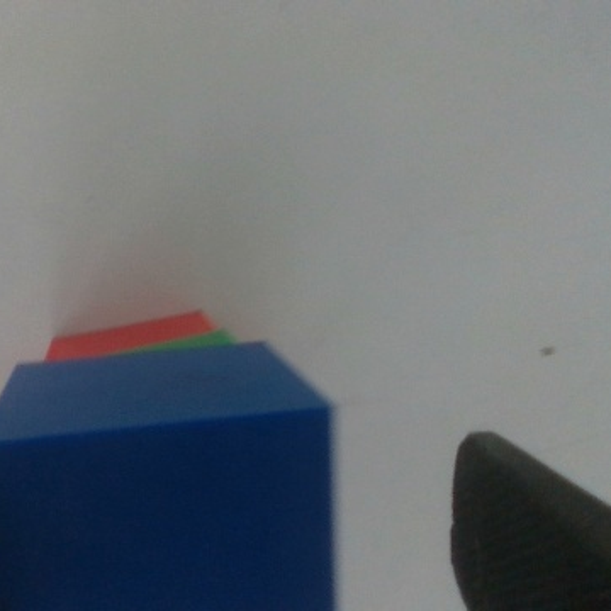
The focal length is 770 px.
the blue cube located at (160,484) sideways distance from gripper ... 11 millimetres left
